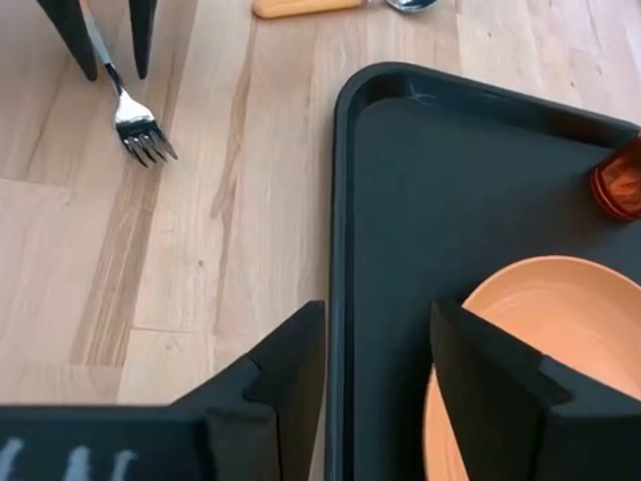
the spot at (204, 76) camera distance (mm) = 313
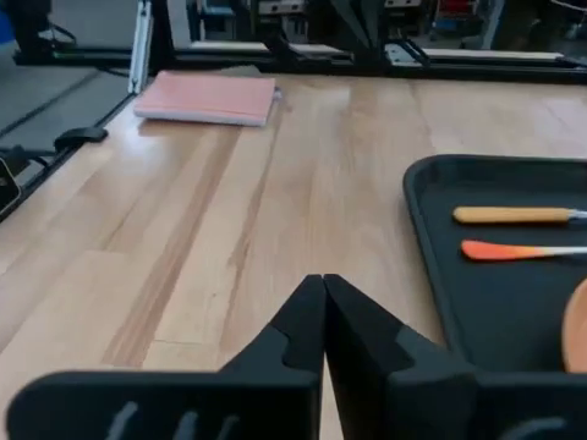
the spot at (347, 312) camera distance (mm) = 81
